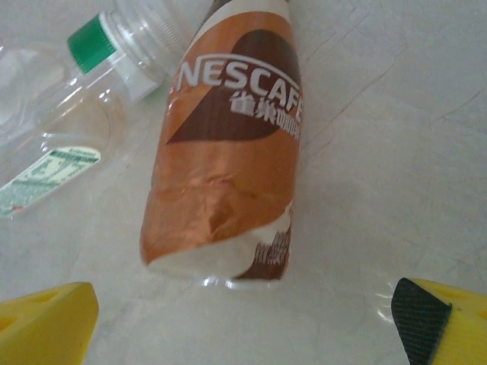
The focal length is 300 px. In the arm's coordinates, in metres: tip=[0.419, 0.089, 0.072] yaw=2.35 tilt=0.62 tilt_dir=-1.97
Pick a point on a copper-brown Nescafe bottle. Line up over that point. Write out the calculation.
Copper-brown Nescafe bottle: at (228, 160)
Spot straight below the gripper: (246, 294)
Error right in the image ≈ -0.003 m
Error up in the image ≈ 0.042 m
Image right, in the arm's axes = (cos(yaw), sin(yaw)) = (cos(2.35), sin(2.35)) = (-0.703, 0.711)
Image up, in the arm's axes = (-sin(yaw), cos(yaw)) = (-0.711, -0.703)
Move = error right × image right + error up × image up = -0.003 × (-0.703, 0.711) + 0.042 × (-0.711, -0.703) = (-0.028, -0.032) m
Target = tip + move = (0.419, 0.089) + (-0.028, -0.032) = (0.391, 0.057) m
Distance to move = √((-0.028)² + (-0.032)²) = 0.043 m
Lined up to begin with (within 0.02 m)? 0.043 ≥ 0.02, so no
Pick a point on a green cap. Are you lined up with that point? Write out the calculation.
Green cap: at (91, 42)
Spot straight below the gripper: (246, 294)
Error right in the image ≈ -0.068 m
Error up in the image ≈ 0.099 m
Image right, in the arm's axes = (cos(yaw), sin(yaw)) = (cos(2.35), sin(2.35)) = (-0.703, 0.711)
Image up, in the arm's axes = (-sin(yaw), cos(yaw)) = (-0.711, -0.703)
Move = error right × image right + error up × image up = -0.068 × (-0.703, 0.711) + 0.099 × (-0.711, -0.703) = (-0.023, -0.118) m
Target = tip + move = (0.419, 0.089) + (-0.023, -0.118) = (0.396, -0.029) m
Distance to move = √((-0.023)² + (-0.118)²) = 0.120 m
Lined up (within 0.02 m)? 0.120 ≥ 0.02, so no
